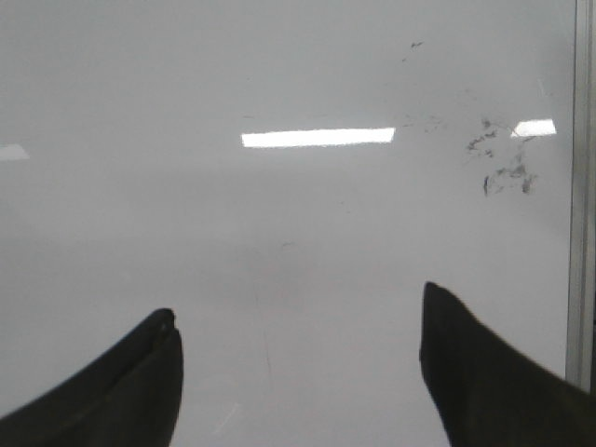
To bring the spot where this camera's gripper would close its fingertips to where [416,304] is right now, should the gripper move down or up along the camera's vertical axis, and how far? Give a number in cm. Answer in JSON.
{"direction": "down", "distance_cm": 4.1}

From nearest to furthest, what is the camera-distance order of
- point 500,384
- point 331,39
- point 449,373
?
point 500,384, point 449,373, point 331,39

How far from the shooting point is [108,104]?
0.34 m

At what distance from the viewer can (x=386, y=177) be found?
35.1 cm

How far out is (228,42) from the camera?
33.3 centimetres

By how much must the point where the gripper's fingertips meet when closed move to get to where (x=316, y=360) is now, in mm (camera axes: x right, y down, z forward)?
(14, 87, 252)

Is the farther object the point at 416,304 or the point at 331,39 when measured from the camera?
the point at 416,304

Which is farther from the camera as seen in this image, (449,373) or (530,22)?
(530,22)

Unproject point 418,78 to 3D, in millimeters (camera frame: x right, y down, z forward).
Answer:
(92, -99, 342)

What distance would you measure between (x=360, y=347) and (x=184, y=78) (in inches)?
9.74

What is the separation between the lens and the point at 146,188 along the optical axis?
1.134 feet

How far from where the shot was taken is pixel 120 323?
14.18 inches

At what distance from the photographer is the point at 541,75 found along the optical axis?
34.5 cm

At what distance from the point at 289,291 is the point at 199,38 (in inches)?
7.89

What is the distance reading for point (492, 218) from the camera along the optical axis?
1.176ft

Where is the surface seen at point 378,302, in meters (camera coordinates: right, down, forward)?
(0.066, 0.071, 0.364)

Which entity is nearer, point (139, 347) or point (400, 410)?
point (139, 347)

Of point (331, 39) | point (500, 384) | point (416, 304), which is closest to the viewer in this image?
point (500, 384)

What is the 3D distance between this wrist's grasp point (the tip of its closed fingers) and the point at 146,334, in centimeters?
4.0

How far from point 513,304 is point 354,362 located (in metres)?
0.14

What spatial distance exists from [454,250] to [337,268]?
0.09 meters

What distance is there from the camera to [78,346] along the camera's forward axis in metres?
0.36

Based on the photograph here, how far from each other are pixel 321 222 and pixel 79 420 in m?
0.29

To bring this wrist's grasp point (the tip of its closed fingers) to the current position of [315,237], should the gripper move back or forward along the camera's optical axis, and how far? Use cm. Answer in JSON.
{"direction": "forward", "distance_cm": 23.9}

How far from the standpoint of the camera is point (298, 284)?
0.36 meters

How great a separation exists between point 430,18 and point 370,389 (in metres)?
0.29

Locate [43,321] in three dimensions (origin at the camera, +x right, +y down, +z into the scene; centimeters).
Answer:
(-19.5, 8.5, 35.9)
